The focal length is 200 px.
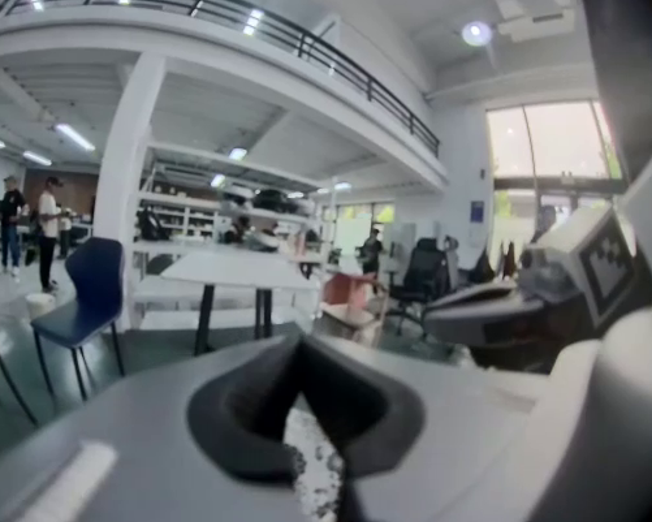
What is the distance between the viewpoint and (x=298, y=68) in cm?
133.4

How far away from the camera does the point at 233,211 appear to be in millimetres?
1504

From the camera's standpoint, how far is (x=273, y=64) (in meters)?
1.24

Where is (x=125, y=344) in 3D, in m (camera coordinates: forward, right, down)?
(0.959, -1.428, 0.671)

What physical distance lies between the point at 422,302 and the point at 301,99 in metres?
2.48

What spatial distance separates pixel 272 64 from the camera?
1.23m

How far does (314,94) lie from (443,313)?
7.312 feet

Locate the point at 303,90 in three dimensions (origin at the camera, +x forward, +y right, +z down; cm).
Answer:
(149.6, -16.5, -166.0)

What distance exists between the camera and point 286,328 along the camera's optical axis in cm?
203.9

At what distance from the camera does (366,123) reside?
208.0 cm

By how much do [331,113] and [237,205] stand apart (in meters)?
1.39

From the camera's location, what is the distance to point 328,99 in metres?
1.69

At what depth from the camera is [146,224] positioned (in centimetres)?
132.1

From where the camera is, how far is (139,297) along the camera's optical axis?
3.912ft

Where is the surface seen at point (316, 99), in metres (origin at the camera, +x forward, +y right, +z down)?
(1.605, -0.043, -1.626)
